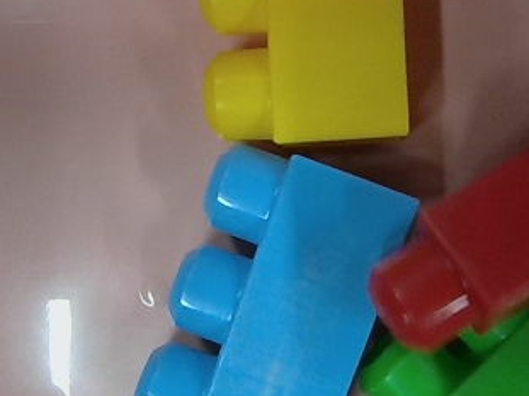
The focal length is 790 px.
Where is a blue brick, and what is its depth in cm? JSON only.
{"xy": [291, 315], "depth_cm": 21.8}
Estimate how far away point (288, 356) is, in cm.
22.0
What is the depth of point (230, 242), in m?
0.249
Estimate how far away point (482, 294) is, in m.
0.195
